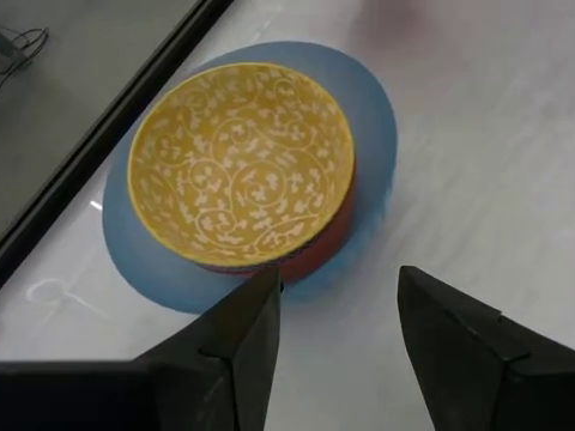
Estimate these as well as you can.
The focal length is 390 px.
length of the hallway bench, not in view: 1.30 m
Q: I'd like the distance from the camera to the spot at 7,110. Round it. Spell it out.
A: fifty-six inches
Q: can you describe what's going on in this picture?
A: a yellow bowl with a pale swirly pattern and a reddish outside sits on a round blue dish on a whitish surface. dark gripper fingers reach in from the bottom, and a black strip runs along the upper left edge with a grey area beyond it.
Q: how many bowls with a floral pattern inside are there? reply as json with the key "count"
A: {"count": 1}
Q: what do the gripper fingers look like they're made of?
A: they look like black plastic.
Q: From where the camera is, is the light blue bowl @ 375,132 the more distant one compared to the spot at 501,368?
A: yes
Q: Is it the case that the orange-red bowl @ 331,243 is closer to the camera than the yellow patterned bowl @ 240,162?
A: yes
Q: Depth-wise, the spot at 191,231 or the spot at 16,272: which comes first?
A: the spot at 191,231
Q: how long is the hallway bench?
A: 1.30 m
